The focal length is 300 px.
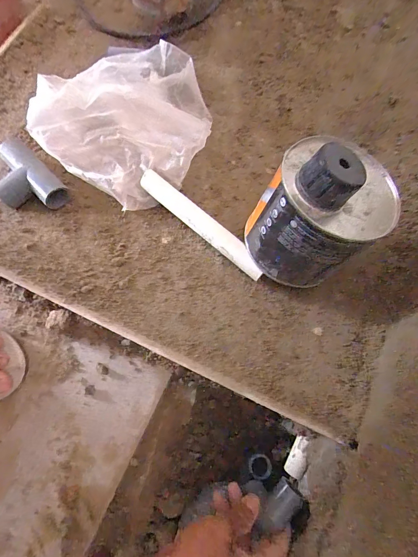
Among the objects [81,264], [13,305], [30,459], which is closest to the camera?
[81,264]

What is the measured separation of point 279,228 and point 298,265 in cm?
3.9

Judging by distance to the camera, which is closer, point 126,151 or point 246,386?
point 246,386

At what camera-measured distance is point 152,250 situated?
12.74 inches

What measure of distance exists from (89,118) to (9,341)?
0.921ft

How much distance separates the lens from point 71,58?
0.388m

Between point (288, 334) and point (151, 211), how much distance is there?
0.638 ft

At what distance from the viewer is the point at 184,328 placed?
30.2 cm

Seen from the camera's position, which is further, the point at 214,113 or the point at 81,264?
the point at 214,113

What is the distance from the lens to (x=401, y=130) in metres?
0.380

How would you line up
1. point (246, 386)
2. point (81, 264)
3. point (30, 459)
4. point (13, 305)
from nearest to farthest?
1. point (246, 386)
2. point (81, 264)
3. point (30, 459)
4. point (13, 305)

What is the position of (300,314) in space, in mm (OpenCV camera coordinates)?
(93, 36, 307)

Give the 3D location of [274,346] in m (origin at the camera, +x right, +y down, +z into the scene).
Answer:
(0.064, 0.067, 0.299)

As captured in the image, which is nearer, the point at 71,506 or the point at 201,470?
the point at 71,506

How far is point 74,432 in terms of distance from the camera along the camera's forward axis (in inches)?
14.27

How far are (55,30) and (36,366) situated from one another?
435 millimetres

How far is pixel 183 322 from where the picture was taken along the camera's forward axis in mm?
304

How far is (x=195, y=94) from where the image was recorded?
0.347m

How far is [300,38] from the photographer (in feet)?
1.370

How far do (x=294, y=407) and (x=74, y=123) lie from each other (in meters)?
0.352

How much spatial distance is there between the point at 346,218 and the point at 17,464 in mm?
437

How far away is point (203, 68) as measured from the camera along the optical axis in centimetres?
40.3

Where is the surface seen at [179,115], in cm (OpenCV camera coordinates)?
(-3.1, -16.6, 31.0)
